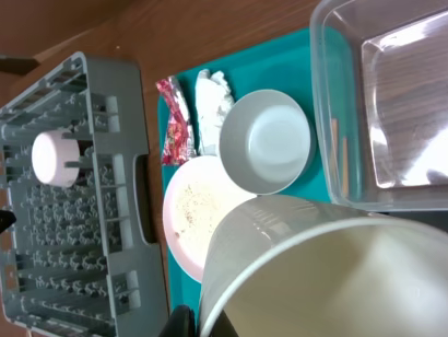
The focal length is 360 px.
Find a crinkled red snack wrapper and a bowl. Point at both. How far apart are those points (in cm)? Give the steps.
Crinkled red snack wrapper: pixel (177, 152), depth ≈ 54.5 cm
Bowl: pixel (264, 146), depth ≈ 44.2 cm
Gap across the image ≈ 11.5 cm
Depth gap = 54.5 - 44.2 = 10.3 cm
Distance = √(gap across the image² + depth gap²) = √(11.5² + 10.3²) = 15.4 cm
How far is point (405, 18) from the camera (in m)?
0.328
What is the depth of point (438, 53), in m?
0.325
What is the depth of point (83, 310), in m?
0.696
